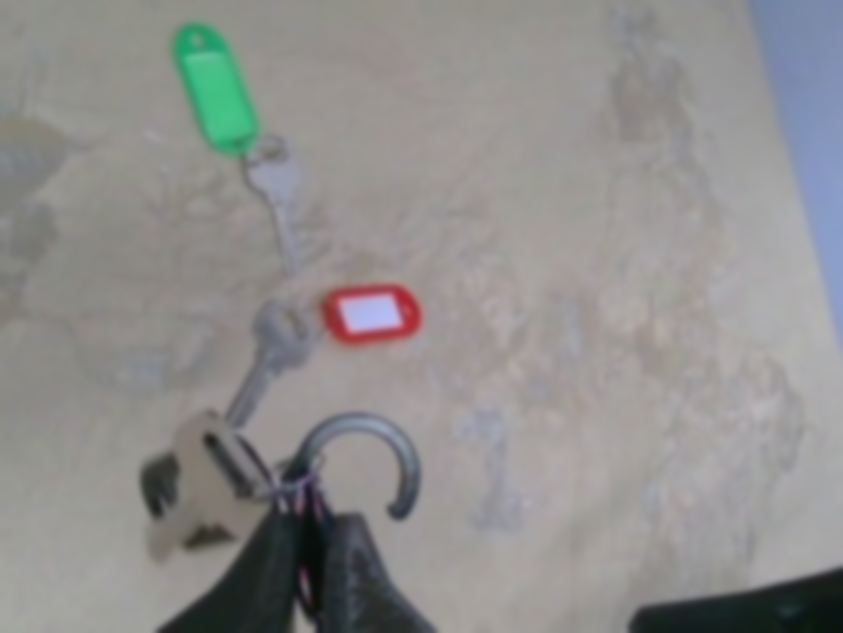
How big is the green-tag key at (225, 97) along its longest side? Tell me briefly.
Looks like 2.0 inches.
